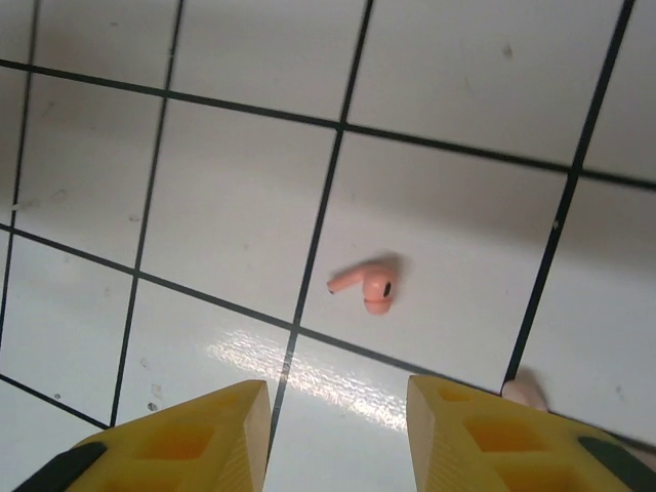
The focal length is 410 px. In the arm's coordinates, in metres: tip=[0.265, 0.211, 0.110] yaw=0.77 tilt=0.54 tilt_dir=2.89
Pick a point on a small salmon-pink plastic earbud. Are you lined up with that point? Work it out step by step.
Small salmon-pink plastic earbud: pixel (376, 277)
Spot straight below the gripper: (398, 322)
Gap right in the picture ≈ -0.008 m
Gap up in the picture ≈ 0.022 m
Picture right, in the arm's axes = (cos(yaw), sin(yaw)) = (cos(0.77), sin(0.77)) = (0.718, 0.696)
Picture up, in the arm's axes = (-sin(yaw), cos(yaw)) = (-0.696, 0.718)
Move = gap right * picture right + gap up * picture up = -0.008 * (0.718, 0.696) + 0.022 * (-0.696, 0.718) = (-0.021, 0.010) m
New position = tip + move = (0.265, 0.211) + (-0.021, 0.010) = (0.244, 0.221) m
Length of the move = sqrt((-0.021)^2 + 0.010^2) = 0.023 m
Lined up (within 0.02 m)? 0.023 >= 0.02, so no
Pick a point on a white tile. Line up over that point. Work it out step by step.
White tile: pixel (495, 74)
Spot straight below the gripper: (398, 322)
Gap right in the picture ≈ 0.043 m
Gap up in the picture ≈ 0.106 m
Picture right, in the arm's axes = (cos(yaw), sin(yaw)) = (cos(0.77), sin(0.77)) = (0.718, 0.696)
Picture up, in the arm's axes = (-sin(yaw), cos(yaw)) = (-0.696, 0.718)
Move = gap right * picture right + gap up * picture up = 0.043 * (0.718, 0.696) + 0.106 * (-0.696, 0.718) = (-0.043, 0.106) m
New position = tip + move = (0.265, 0.211) + (-0.043, 0.106) = (0.222, 0.317) m
Length of the move = sqrt((-0.043)^2 + 0.106^2) = 0.114 m
Lined up before the move (within 0.02 m)? 0.114 >= 0.02, so no
